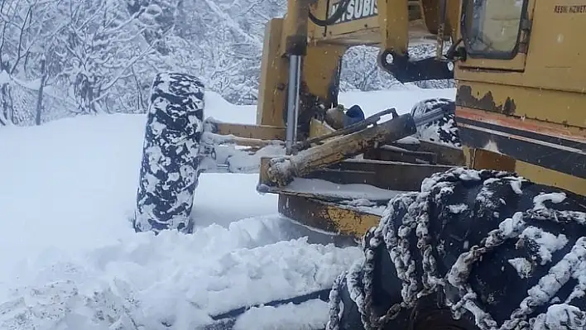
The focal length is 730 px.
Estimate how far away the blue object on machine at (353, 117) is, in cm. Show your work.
Endpoints: (354, 104), (354, 123)
Actual size: about 13.9 cm
Apparent size = 123 - 104 = 19 px
Distance from the camera = focal length * actual size / apparent size = 730 * 13.9 / 19 = 534.1 cm
